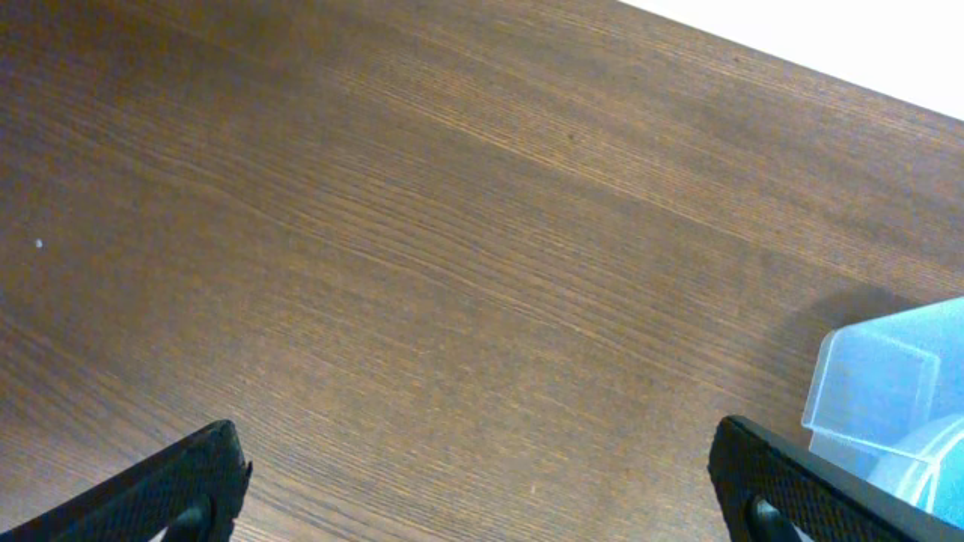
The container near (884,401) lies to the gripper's right.
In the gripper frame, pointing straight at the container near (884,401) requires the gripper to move down.
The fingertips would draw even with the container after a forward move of 17 centimeters.
